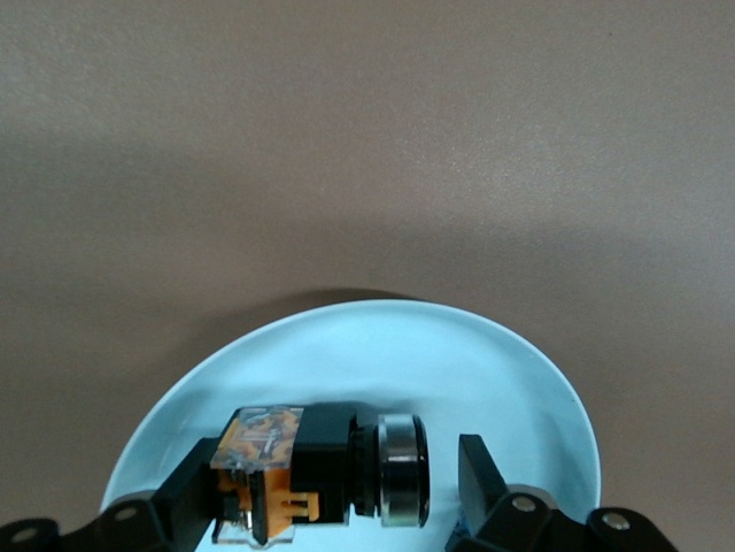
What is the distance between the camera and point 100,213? 14.1 cm
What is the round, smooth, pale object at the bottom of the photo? It looks like a plate.
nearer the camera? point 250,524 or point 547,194 Point 250,524
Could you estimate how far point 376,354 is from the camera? 16.4 cm
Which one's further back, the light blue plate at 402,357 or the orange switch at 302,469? The light blue plate
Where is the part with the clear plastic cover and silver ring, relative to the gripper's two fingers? It is between the two fingers, next to the left one.
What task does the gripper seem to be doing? Picking up or placing a push-button switch
